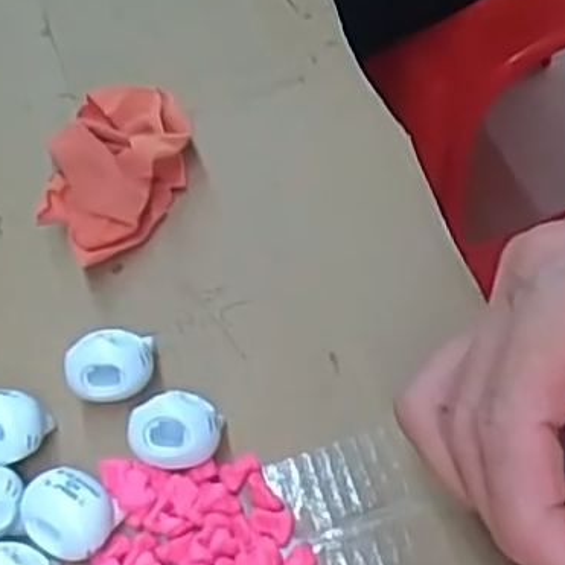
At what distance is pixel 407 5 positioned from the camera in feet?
2.200

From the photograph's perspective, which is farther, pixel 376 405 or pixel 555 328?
pixel 376 405

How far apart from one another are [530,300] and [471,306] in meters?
0.074

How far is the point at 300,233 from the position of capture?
309 mm

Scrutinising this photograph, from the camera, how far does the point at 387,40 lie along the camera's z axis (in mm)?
693

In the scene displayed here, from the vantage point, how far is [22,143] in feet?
1.114

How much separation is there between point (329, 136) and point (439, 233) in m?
0.058

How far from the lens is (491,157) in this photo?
1004mm

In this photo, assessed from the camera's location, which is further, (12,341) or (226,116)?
(226,116)

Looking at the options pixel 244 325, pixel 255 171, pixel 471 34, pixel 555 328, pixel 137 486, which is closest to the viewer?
pixel 555 328

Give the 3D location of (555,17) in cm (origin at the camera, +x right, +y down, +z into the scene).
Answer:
(21.9, -21.3, 71.6)

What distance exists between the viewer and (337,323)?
28.7 centimetres

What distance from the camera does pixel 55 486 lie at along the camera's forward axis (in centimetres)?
25.2

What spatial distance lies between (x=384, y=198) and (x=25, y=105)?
14.9 centimetres

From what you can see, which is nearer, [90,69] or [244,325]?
[244,325]

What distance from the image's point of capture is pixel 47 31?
1.212ft

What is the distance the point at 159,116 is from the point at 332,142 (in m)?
0.063

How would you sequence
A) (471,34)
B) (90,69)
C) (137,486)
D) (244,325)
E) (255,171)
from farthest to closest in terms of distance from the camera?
(471,34), (90,69), (255,171), (244,325), (137,486)

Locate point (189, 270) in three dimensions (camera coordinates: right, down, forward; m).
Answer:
(-0.031, -0.004, 0.303)

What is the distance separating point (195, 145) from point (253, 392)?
0.096 m

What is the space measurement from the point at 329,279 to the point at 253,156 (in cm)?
5.9

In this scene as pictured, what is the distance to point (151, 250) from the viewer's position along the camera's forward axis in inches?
12.10

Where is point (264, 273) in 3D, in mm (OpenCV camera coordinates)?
(-6, -3, 303)
